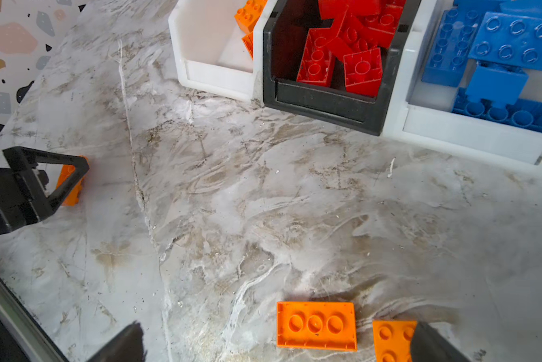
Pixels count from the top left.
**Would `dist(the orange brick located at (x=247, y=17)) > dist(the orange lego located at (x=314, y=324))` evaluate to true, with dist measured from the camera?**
yes

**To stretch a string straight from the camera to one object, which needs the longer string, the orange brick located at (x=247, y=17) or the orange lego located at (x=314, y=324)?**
the orange brick

